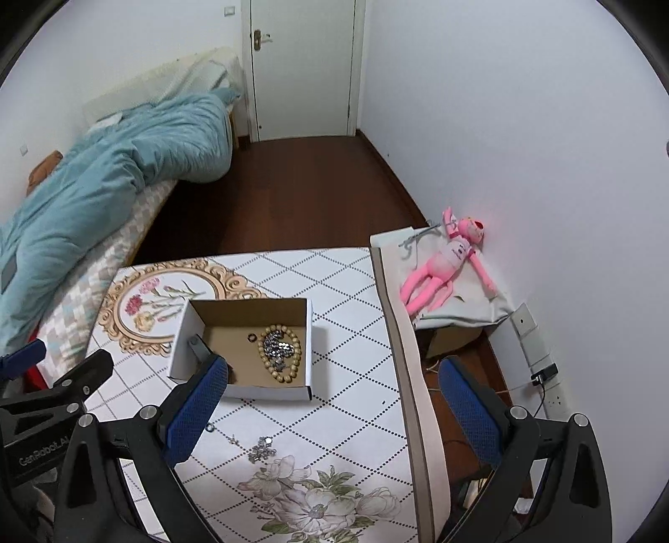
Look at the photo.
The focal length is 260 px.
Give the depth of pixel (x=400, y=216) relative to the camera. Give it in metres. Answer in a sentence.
From the lens, pixel (x=400, y=216) is about 1.326 metres away.

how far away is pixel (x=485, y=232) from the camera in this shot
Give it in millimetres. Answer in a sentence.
The camera sees pixel (x=485, y=232) at a depth of 745 millimetres.

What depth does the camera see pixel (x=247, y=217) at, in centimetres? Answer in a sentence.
Seen from the camera, pixel (x=247, y=217) lies at a depth of 127.0 centimetres.

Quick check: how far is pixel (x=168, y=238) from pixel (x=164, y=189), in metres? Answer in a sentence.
The Euclidean distance from pixel (x=168, y=238) to pixel (x=164, y=189) measures 0.506 metres.

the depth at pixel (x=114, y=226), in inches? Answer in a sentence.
The distance between the lens and pixel (x=114, y=226) is 19.7 inches.

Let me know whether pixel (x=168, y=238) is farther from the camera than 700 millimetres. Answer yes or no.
Yes.

